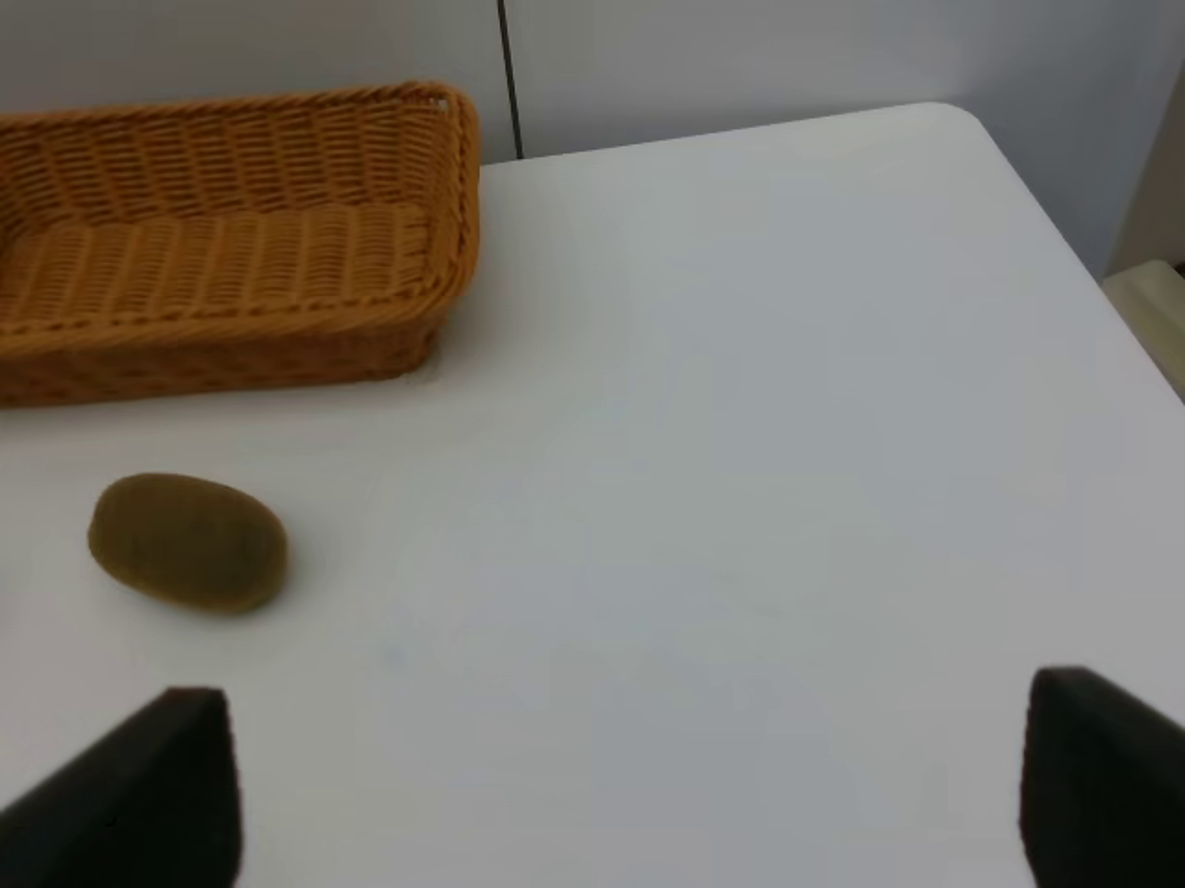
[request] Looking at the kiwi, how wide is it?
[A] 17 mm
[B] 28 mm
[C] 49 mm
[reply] C
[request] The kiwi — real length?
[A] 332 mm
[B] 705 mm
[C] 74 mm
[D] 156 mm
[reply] C
